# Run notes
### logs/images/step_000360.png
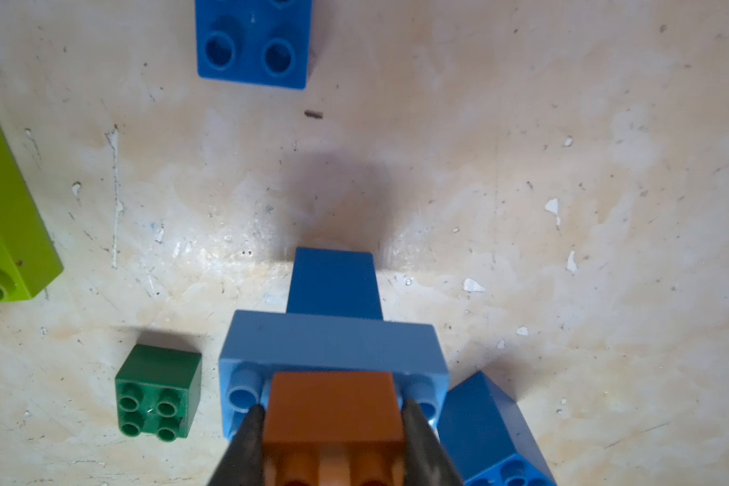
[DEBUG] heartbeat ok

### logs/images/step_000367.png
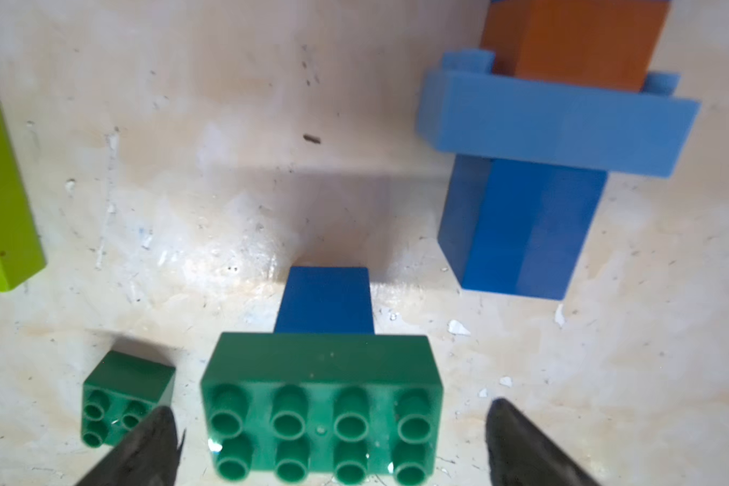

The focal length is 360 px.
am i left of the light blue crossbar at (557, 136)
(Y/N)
Y
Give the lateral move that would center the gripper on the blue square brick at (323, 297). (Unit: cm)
left: 0.3cm
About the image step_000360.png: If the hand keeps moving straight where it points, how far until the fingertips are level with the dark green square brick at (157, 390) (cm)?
4.6cm
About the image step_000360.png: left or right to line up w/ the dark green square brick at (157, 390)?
left
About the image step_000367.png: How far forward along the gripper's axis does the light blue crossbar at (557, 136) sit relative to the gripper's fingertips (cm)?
3.1cm
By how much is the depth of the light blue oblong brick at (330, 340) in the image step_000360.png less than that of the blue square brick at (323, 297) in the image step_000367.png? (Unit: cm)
2.4cm
